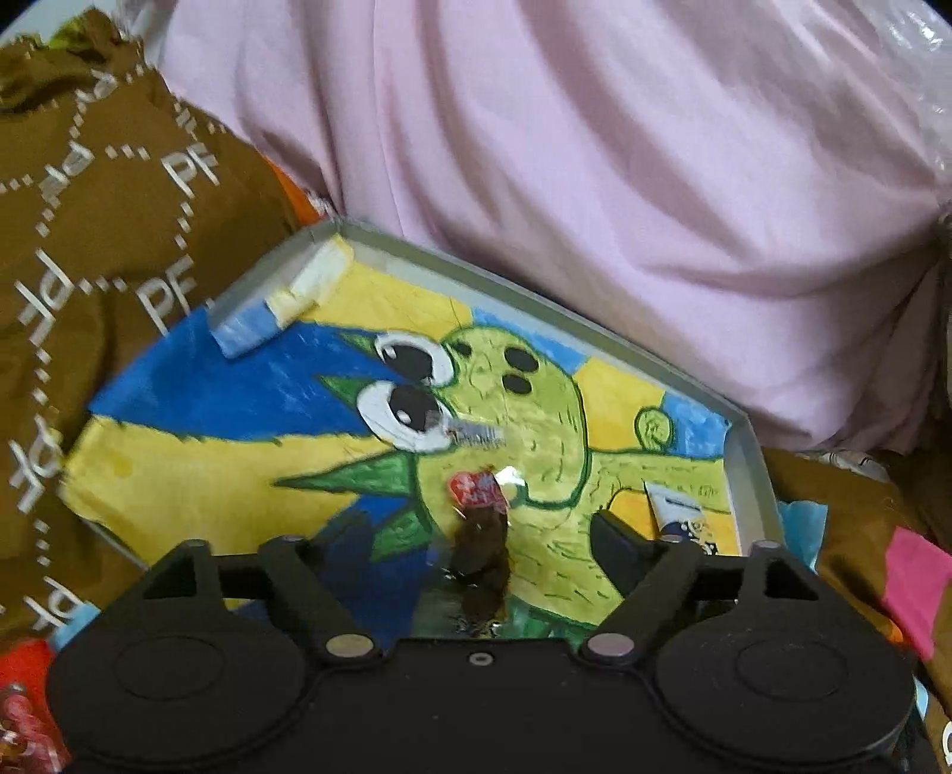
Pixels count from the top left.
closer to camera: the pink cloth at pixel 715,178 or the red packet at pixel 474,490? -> The red packet sits closer.
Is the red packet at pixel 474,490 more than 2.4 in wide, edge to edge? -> No
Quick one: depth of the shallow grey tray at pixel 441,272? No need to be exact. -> The camera is 29 cm from the shallow grey tray at pixel 441,272.
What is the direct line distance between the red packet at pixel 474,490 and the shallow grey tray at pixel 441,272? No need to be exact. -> Around 16 cm, point to point.
